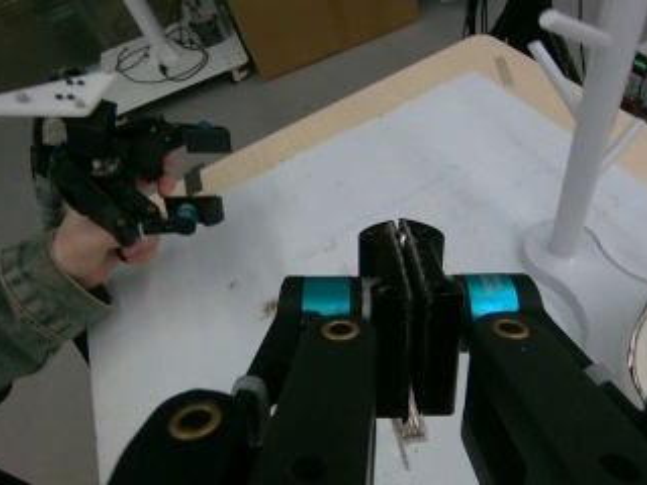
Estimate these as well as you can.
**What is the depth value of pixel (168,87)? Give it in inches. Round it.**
Close to 75 inches.

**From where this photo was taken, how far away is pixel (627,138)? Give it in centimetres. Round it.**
Approximately 27 centimetres.

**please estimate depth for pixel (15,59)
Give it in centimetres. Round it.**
The camera is 222 centimetres from pixel (15,59).

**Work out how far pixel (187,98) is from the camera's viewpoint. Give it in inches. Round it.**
The depth is 79 inches.

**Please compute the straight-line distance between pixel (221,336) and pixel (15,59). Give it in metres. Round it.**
2.50 metres or so.

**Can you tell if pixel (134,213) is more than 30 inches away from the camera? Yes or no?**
no

